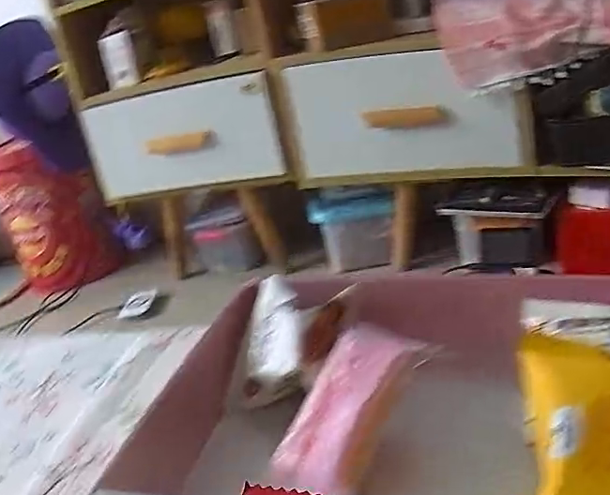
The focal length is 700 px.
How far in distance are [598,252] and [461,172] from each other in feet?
0.85

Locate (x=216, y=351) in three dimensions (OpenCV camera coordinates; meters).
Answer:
(-0.049, 0.057, 0.382)

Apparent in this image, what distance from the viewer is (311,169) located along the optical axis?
118.7cm

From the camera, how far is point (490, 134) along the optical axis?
1.07 meters

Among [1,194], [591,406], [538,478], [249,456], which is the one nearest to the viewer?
[591,406]

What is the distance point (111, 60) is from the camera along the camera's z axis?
1231 millimetres

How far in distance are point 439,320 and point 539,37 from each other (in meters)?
0.74

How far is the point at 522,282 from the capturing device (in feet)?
1.23

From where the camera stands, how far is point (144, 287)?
1.40 metres

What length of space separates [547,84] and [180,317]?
750 millimetres

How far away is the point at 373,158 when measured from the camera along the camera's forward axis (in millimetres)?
1147

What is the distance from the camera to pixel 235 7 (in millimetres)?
1255

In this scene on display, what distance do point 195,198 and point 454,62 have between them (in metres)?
0.59

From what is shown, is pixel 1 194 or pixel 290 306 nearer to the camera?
pixel 290 306

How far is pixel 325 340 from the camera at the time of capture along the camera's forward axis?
0.36 metres

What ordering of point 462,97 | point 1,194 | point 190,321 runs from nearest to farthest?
point 462,97, point 190,321, point 1,194

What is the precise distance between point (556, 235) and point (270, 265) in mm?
544

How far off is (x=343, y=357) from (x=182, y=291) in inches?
41.57

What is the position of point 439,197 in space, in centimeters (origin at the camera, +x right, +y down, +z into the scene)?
(23.5, -9.4, 122.1)

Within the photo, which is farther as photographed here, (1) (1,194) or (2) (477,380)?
(1) (1,194)

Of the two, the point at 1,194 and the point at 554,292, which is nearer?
the point at 554,292

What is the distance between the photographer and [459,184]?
3.872ft

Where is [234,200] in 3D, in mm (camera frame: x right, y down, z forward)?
(-133, -92, 1333)
